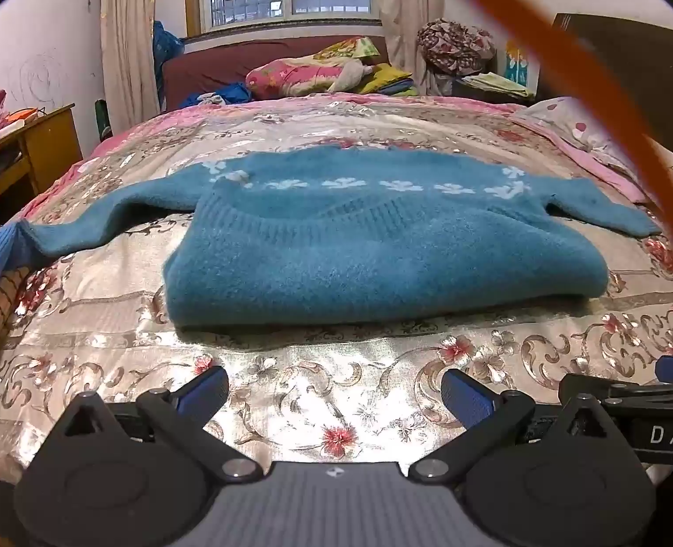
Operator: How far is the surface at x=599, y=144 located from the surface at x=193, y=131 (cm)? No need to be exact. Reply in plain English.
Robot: The direct distance between the surface at x=599, y=144 and the surface at x=193, y=131 works out to 111 cm.
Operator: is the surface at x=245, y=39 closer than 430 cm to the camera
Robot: yes
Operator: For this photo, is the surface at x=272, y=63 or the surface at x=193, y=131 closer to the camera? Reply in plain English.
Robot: Of the surface at x=193, y=131 and the surface at x=272, y=63, the one nearer the lens is the surface at x=193, y=131.
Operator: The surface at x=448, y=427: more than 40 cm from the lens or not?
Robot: no
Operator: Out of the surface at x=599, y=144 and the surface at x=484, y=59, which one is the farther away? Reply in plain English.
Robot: Of the surface at x=599, y=144 and the surface at x=484, y=59, the camera is farther from the surface at x=484, y=59.
